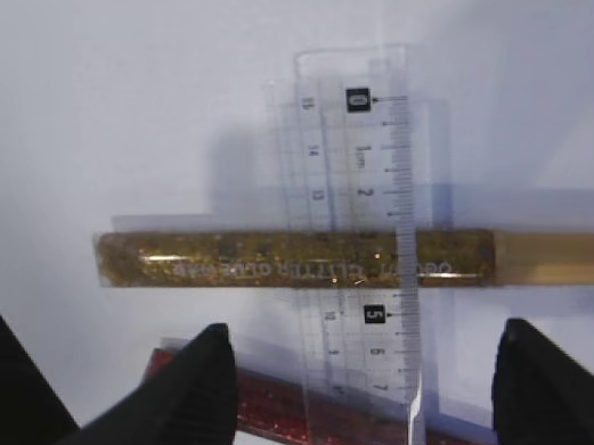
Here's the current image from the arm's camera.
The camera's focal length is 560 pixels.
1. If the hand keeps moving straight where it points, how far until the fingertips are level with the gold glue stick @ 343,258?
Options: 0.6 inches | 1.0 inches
0.6 inches
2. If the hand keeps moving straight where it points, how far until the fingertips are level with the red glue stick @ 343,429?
0.4 inches
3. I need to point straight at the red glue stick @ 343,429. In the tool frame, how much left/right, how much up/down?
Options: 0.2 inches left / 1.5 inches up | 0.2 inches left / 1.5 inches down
0.2 inches left / 1.5 inches down
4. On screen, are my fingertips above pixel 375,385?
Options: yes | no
yes
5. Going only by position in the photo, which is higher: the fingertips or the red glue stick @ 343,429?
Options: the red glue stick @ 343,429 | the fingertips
the fingertips
